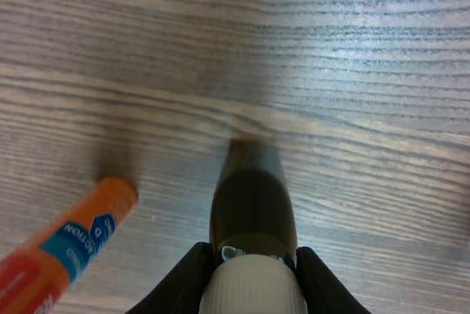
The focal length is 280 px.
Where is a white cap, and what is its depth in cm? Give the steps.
Location: (253, 286)
Endpoints: (208, 284), (298, 284)
Size in the image = 298 - 208 = 90 px
Actual size ≈ 2.4 cm
Depth = focal length × actual size / size in the image = 280 × 2.4 / 90 = 7.5 cm
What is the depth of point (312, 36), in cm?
14.3
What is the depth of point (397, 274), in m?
0.192
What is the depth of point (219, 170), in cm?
17.2
